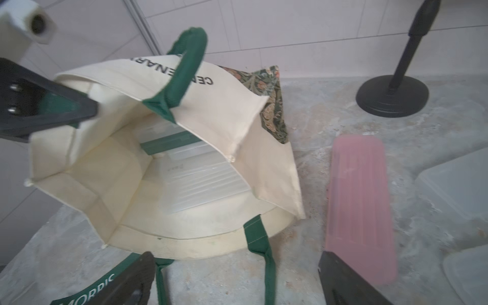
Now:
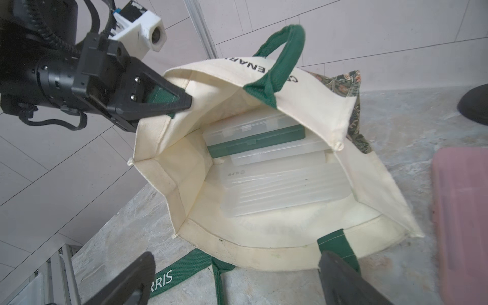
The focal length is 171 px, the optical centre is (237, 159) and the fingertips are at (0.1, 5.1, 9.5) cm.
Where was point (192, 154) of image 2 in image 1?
[120, 155]
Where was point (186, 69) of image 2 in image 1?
[78, 76]
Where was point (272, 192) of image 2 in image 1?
[207, 185]
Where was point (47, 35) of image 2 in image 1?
out of view
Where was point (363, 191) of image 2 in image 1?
[264, 187]
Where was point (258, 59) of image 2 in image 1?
[171, 59]
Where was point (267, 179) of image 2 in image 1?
[204, 172]
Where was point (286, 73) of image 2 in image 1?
[182, 88]
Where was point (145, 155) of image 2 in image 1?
[50, 172]
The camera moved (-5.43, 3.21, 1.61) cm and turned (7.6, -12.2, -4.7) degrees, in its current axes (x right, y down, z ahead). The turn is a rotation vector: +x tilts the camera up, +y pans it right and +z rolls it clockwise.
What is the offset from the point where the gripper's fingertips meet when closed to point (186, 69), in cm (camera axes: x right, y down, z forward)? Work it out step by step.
Match in image 1: (78, 76)
Lens distortion: small
With the camera's turn undone = (78, 76) rotated by (-7.6, 12.2, 4.7) degrees = (146, 103)
Parallax in x = 146 - 186 = -40 px
Pixels from centre = 146 - 237 = -91 px
Depth = (focal length * move right - pixels from centre * move ahead) / parallax = (171 * (-5.43) - (-91) * 1.61) / (-40) = (-928.53 - (-146.51)) / (-40) = -782.02 / (-40) = 19.6 cm
Right of the camera ~ -5.9 cm
Down from the camera ~ -9.6 cm
From the fingertips = (right, down, depth) - fingertips = (-5.9, -9.6, 19.6) - (0.1, 5.1, 9.5) = (-6.0, -14.7, 10.1) cm
Between the fingers? no
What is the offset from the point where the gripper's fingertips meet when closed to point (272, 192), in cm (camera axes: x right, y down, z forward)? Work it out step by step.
Match in image 1: (207, 185)
Lens distortion: small
With the camera's turn undone = (207, 185) rotated by (-7.6, 12.2, 4.7) degrees = (240, 207)
Parallax in x = 240 - 272 = -32 px
Pixels from centre = 240 - 237 = 3 px
Depth = (focal length * move right - pixels from centre * move ahead) / parallax = (171 * (-5.43) - 3 * 1.61) / (-32) = (-928.53 - 4.83) / (-32) = -933.36 / (-32) = 29.2 cm
Right of the camera ~ 5.9 cm
Down from the camera ~ 5.3 cm
From the fingertips = (right, down, depth) - fingertips = (5.9, 5.3, 29.2) - (0.1, 5.1, 9.5) = (5.8, 0.2, 19.7) cm
Between the fingers? no
